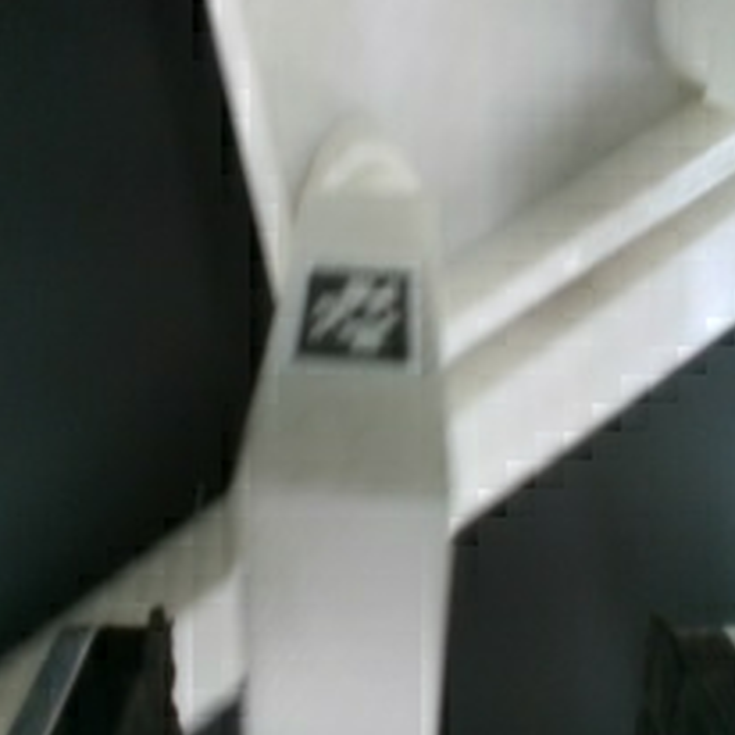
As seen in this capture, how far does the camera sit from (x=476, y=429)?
6.48 inches

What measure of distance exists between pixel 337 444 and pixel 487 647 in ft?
0.506

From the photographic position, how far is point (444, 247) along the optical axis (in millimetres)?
181

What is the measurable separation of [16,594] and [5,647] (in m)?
0.013

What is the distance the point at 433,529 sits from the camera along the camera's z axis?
79 millimetres

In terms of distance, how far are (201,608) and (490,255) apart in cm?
10.5

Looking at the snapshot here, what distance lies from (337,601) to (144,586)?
0.118 m

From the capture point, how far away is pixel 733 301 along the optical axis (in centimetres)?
16.9

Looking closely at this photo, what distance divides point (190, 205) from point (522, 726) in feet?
0.557

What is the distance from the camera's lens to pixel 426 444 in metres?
0.084

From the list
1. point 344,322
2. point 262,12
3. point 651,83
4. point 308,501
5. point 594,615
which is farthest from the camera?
point 594,615

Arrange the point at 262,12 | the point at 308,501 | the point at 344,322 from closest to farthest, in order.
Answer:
the point at 308,501 < the point at 344,322 < the point at 262,12

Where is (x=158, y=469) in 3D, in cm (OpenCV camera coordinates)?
(-6.8, 1.9, 18.5)

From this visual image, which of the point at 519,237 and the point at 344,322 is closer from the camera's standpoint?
the point at 344,322

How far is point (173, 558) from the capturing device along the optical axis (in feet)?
0.593

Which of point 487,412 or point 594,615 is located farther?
point 594,615

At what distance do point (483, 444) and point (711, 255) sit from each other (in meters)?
0.074

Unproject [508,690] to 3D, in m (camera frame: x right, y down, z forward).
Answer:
(0.056, 0.072, 0.224)

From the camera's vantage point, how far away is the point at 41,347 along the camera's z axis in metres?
0.172

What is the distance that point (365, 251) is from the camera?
0.376 feet

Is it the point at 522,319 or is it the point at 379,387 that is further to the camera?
the point at 522,319

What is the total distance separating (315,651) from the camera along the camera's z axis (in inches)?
3.33

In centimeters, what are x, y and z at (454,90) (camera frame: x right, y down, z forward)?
(2.7, -4.7, 17.2)
